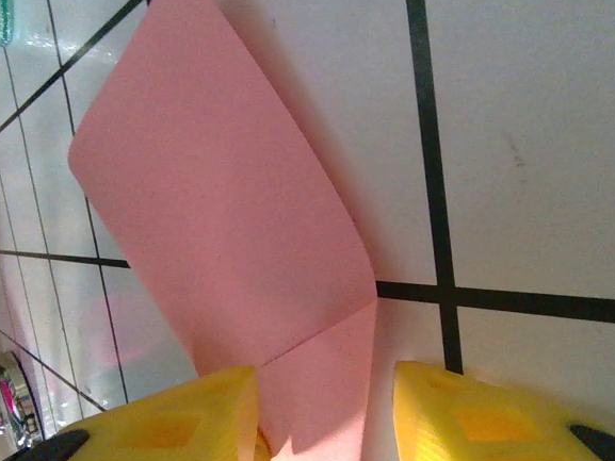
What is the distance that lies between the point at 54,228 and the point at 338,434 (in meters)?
0.242

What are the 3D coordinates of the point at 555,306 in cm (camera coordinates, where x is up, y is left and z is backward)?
(-1.3, -4.3, -7.2)

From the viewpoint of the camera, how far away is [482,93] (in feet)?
0.243

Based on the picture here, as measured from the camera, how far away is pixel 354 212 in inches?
3.90

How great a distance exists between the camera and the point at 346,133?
0.096m

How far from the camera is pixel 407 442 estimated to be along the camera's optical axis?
0.261 feet

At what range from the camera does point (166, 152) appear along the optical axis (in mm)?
141

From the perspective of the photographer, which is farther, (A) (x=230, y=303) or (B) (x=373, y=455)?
(A) (x=230, y=303)

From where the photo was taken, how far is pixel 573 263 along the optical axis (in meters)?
0.068

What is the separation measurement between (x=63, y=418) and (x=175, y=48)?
14.08 inches

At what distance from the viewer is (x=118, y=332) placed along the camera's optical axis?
0.225 m

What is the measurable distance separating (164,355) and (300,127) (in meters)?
0.132

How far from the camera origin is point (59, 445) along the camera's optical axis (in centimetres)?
6.1

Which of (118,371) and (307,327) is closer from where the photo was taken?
(307,327)

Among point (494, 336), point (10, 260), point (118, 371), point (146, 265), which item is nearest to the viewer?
point (494, 336)

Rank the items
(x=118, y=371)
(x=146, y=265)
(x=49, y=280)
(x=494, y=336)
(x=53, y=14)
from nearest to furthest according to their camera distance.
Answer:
(x=494, y=336) < (x=146, y=265) < (x=53, y=14) < (x=118, y=371) < (x=49, y=280)

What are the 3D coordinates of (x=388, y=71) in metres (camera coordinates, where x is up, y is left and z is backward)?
(0.033, -0.017, -0.086)

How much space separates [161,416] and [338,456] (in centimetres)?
6.6

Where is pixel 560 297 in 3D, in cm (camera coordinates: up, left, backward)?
(-1.2, -4.3, -7.1)

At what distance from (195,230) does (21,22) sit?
20.6cm

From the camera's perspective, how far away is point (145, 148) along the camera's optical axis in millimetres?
148

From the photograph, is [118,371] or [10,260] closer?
[118,371]

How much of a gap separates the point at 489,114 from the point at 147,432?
0.081m
